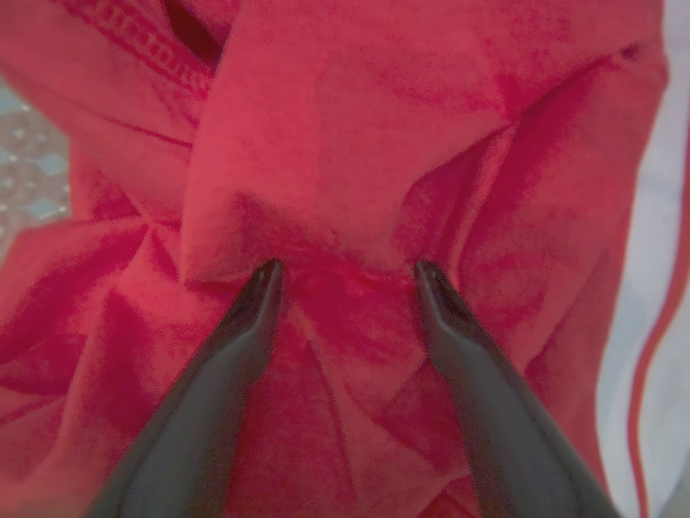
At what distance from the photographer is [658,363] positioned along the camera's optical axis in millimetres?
108

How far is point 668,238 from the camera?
109 millimetres

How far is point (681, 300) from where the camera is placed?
105mm

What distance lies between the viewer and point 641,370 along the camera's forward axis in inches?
4.38

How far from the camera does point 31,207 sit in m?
0.102

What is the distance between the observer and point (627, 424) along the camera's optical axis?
0.112 m

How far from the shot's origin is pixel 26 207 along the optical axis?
10.1 cm

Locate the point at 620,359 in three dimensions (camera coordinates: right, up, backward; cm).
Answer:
(9.3, -3.4, -11.4)

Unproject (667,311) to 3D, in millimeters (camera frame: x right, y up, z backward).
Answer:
(105, -17, -108)

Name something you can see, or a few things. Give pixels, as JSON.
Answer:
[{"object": "red clothing", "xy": [361, 143]}]

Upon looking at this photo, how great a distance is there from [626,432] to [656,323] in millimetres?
38

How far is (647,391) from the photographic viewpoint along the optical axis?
0.359 feet
